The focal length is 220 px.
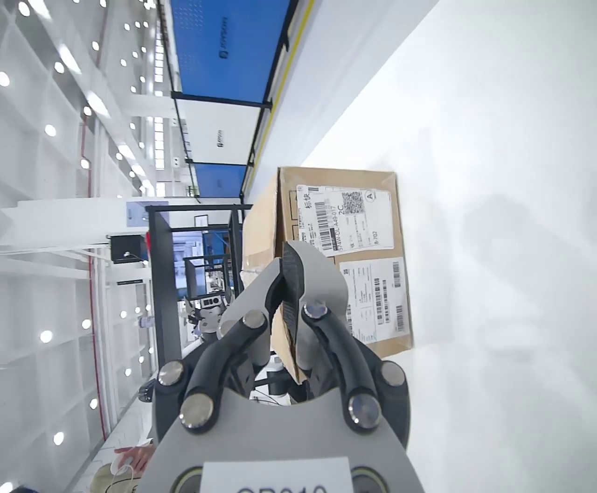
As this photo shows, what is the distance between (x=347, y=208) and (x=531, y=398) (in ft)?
0.780

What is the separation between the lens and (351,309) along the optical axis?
0.862 ft

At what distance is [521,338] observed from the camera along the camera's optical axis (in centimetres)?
17.9

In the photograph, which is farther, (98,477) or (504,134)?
(98,477)

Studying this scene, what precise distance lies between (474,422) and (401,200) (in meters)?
0.255

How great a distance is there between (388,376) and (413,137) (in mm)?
279

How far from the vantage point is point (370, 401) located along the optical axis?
61 mm

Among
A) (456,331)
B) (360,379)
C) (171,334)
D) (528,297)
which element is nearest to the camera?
(360,379)

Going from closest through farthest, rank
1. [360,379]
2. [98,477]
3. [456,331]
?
[360,379], [456,331], [98,477]

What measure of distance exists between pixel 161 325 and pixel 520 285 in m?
0.980

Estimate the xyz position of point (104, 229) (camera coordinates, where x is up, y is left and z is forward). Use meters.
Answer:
(0.258, 2.889, 3.332)

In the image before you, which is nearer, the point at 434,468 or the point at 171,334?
the point at 434,468

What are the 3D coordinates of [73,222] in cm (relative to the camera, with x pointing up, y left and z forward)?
(37.1, 329.9, 322.0)

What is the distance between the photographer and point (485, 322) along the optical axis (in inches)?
8.18

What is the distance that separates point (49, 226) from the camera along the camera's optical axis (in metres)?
3.135

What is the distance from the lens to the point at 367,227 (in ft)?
0.896

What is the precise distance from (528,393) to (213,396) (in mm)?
261

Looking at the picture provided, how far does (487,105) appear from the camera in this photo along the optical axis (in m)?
0.182

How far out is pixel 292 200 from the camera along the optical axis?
0.805ft

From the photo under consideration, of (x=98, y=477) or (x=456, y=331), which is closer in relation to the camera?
(x=456, y=331)

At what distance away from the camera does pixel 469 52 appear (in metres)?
0.187

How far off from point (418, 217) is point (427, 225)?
0.016m

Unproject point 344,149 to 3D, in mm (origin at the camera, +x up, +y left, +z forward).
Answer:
(173, -90, 399)
